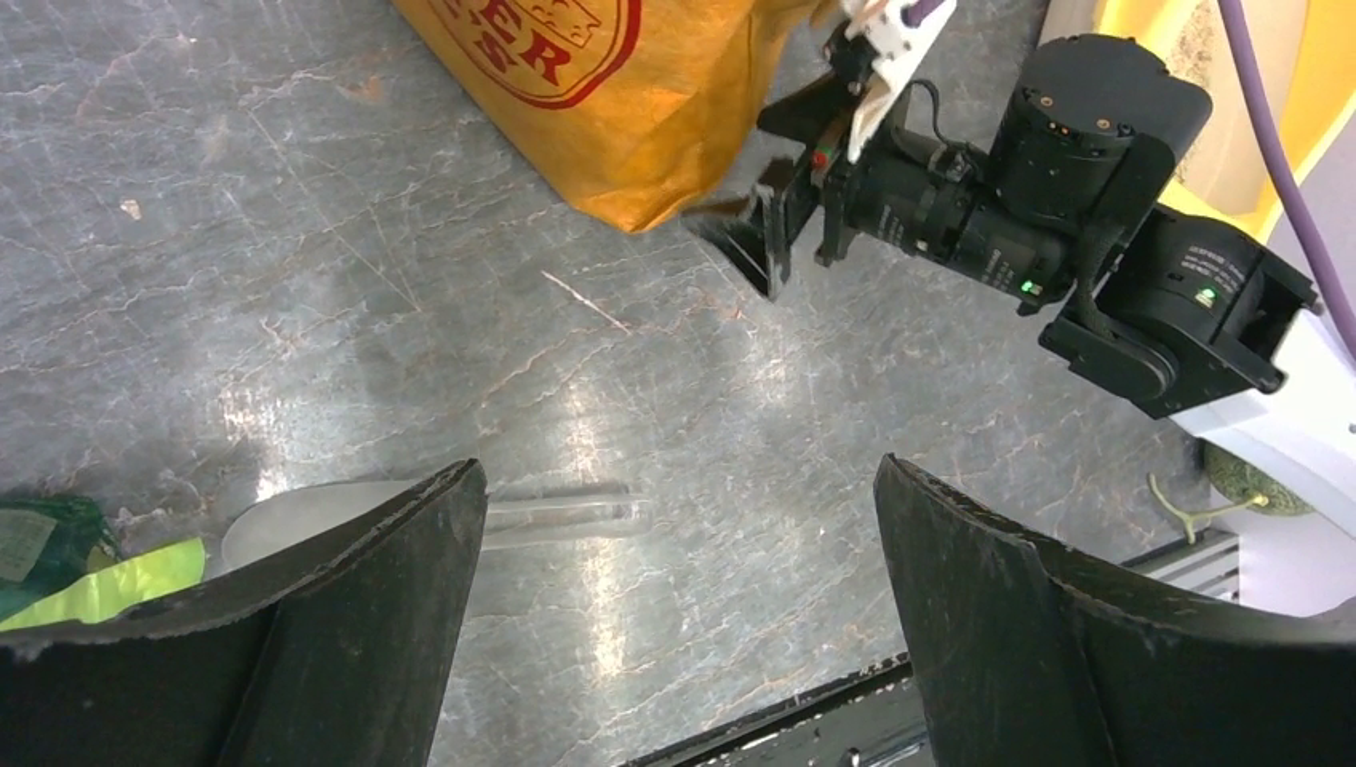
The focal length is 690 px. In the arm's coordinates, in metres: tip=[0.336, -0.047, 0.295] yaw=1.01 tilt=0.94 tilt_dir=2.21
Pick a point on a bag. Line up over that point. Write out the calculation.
Bag: at (619, 83)
Where the gripper would land: (469, 404)
Gap right in the image: about 0.040 m
Gap up in the image: about 0.142 m
Image right, in the arm's axes = (cos(yaw), sin(yaw)) = (cos(1.01), sin(1.01)) = (0.532, 0.847)
Image up, in the arm's axes = (-sin(yaw), cos(yaw)) = (-0.847, 0.532)
Move = gap right * image right + gap up * image up = 0.040 * (0.532, 0.847) + 0.142 * (-0.847, 0.532) = (-0.099, 0.109) m
Target = tip + move = (0.336, -0.047) + (-0.099, 0.109) = (0.237, 0.062) m
Length of the move = sqrt((-0.099)^2 + 0.109^2) = 0.147 m
Lined up to begin with (within 0.02 m)? 0.147 >= 0.02, so no
